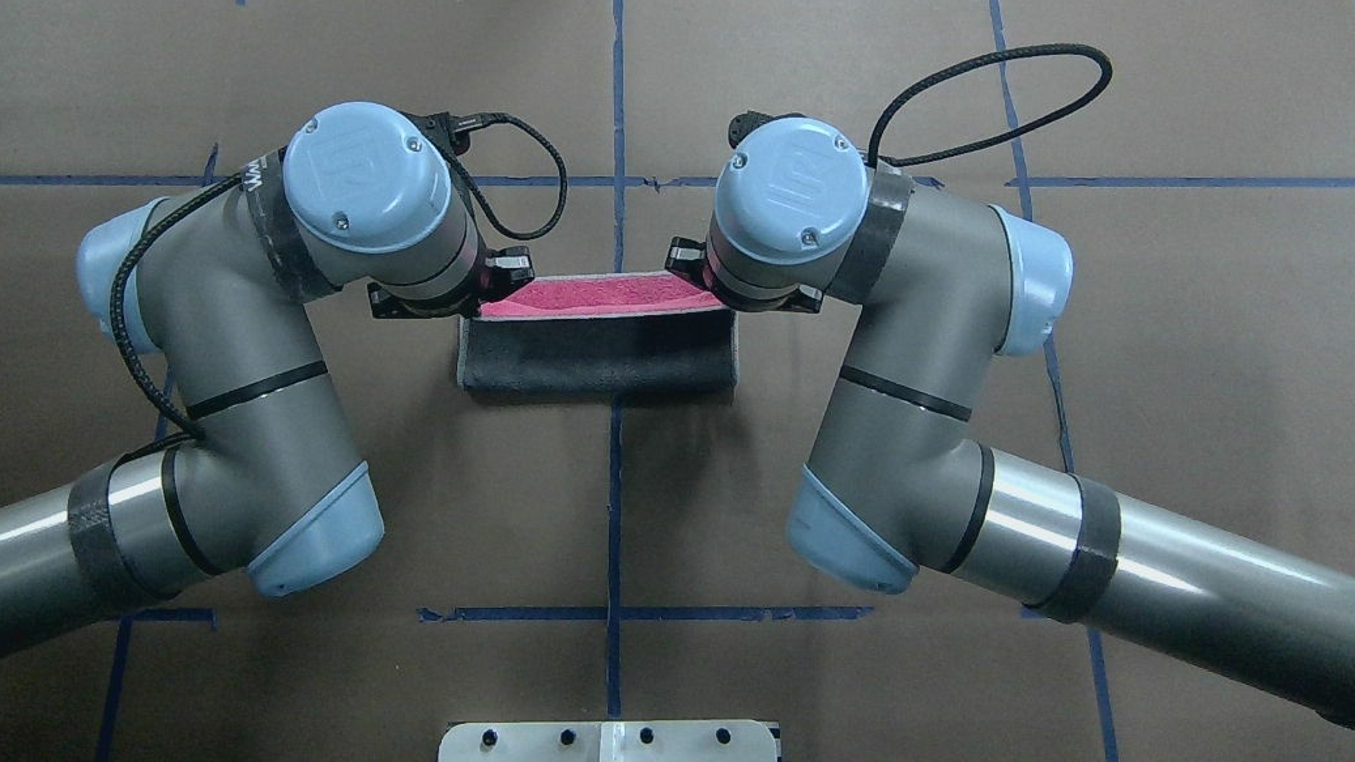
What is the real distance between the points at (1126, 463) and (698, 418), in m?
0.376
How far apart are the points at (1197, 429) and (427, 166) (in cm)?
72.4
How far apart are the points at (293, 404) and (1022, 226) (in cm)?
40.1
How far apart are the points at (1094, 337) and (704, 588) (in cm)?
42.7
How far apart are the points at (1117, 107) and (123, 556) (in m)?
0.940
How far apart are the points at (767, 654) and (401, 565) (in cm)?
31.2
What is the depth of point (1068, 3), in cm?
97.9
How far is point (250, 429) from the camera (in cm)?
47.1
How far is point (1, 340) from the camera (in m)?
0.830
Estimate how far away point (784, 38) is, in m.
0.960
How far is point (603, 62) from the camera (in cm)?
94.3
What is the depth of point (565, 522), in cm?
78.5
